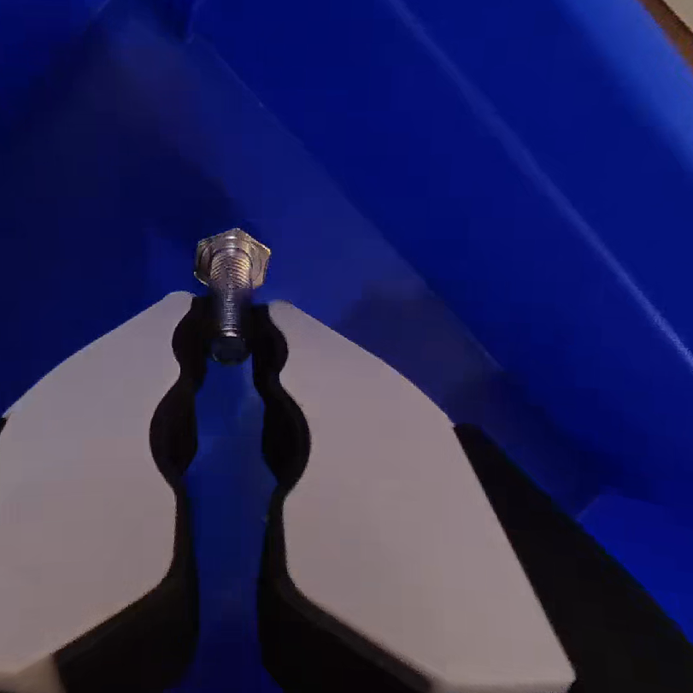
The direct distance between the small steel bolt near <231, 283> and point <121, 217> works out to 4.8 centimeters.
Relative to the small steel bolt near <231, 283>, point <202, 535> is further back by 5.2 centimeters.
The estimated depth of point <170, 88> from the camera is 15.3 centimeters.
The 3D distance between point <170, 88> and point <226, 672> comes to 15.6 centimeters.
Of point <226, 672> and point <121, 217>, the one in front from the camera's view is point <121, 217>.
